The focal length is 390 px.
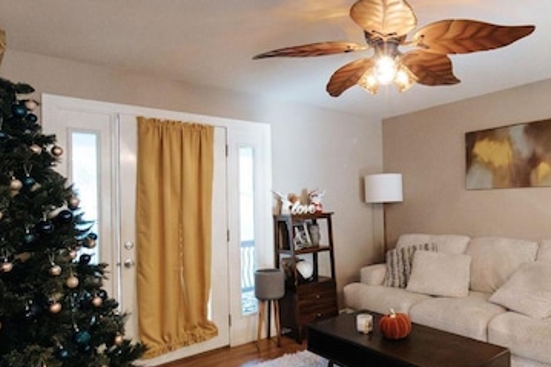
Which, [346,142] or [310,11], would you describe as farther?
[346,142]

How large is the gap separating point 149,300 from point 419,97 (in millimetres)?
3226

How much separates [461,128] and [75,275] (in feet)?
12.2

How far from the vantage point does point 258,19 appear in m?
2.41

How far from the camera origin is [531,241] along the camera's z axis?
331cm

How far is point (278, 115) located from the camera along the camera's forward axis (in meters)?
4.21

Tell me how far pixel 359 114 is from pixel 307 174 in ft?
3.62

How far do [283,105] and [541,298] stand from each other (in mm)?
2989

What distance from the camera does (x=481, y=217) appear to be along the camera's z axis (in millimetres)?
3857

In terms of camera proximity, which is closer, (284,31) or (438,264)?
(284,31)

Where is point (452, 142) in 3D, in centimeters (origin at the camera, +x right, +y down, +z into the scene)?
(200, -46, 416)

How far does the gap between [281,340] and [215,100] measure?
7.89ft

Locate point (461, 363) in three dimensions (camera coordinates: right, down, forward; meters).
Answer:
(1.05, 1.01, 2.03)

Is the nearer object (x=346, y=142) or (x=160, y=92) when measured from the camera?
(x=160, y=92)

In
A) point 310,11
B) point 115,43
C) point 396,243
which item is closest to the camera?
point 310,11

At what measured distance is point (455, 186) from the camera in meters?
4.13

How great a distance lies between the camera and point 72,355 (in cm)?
232

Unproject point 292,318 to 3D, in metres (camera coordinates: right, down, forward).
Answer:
(0.20, 1.34, 3.85)

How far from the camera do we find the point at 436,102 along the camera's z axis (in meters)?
4.18

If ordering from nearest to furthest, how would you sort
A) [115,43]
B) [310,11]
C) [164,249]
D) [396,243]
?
[310,11] → [115,43] → [164,249] → [396,243]

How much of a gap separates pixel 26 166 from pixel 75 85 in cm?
113

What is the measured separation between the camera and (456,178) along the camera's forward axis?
4.12m

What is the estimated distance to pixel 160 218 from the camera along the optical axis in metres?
3.50
